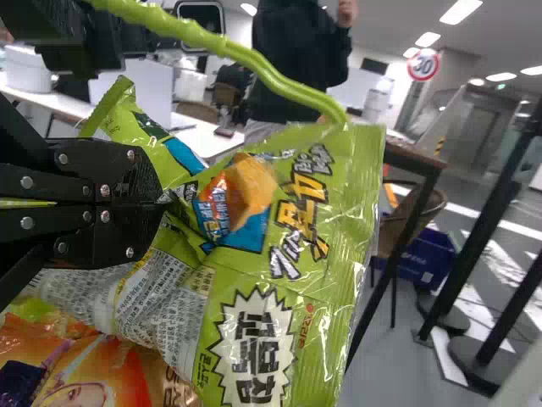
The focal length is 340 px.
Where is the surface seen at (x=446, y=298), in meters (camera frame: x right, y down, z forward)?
(0.881, 0.495, 1.698)

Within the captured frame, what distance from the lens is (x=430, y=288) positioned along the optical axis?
223.0 cm

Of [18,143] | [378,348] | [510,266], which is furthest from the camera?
[510,266]

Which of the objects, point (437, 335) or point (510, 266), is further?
point (510, 266)

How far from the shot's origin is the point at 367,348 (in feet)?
5.194

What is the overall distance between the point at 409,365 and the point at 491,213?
2.671ft

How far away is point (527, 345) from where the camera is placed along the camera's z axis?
6.320 ft

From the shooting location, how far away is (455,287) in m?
1.698

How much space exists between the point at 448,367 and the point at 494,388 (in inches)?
7.56

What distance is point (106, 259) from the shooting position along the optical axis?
0.128 meters

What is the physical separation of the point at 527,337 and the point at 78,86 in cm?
274.9

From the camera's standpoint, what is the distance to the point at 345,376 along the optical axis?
140.4 centimetres

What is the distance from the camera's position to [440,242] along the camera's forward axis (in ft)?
7.480

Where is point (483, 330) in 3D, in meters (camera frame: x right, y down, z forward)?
(1.250, 0.771, 1.975)

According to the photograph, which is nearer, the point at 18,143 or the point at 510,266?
the point at 18,143

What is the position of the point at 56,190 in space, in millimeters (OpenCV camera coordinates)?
(-70, -4, 106)

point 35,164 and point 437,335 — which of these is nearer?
point 35,164

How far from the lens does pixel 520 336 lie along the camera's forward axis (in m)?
2.004

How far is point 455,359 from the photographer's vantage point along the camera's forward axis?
163.2 cm

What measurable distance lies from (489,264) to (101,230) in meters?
3.543

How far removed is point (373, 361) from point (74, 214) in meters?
1.658

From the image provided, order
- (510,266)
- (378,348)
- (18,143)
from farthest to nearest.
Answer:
(510,266) → (378,348) → (18,143)

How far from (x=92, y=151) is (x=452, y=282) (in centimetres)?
188.8
